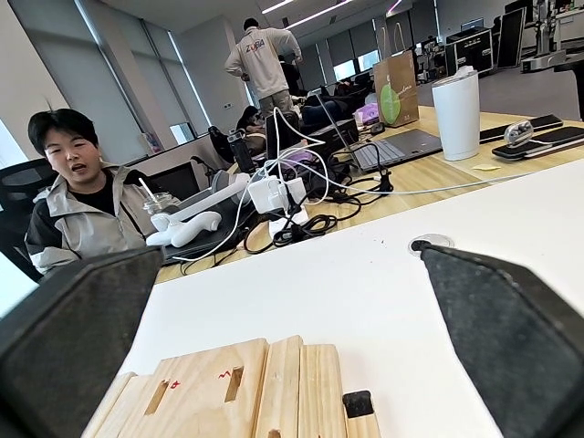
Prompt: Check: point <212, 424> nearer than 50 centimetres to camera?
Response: Yes

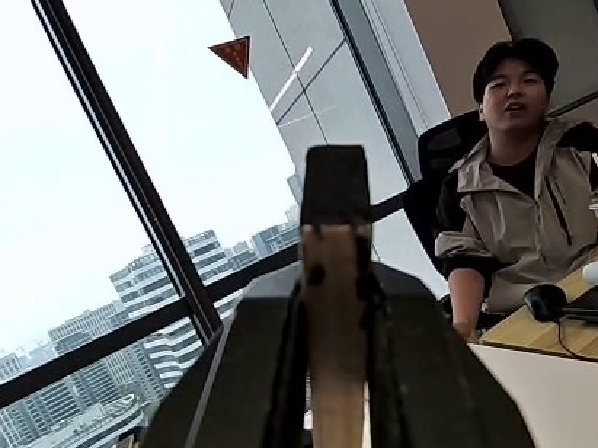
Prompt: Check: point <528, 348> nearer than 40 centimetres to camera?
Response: No

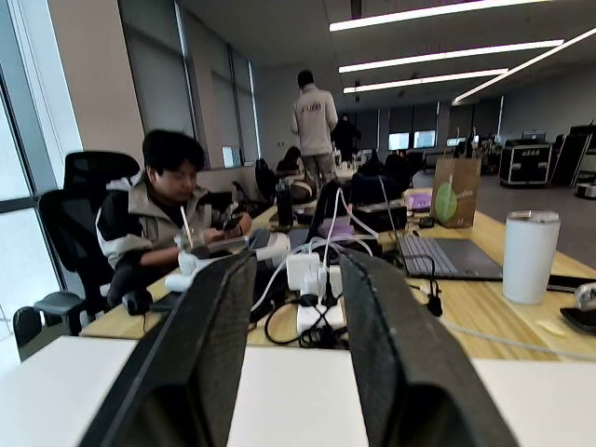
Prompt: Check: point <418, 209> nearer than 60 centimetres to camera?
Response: No

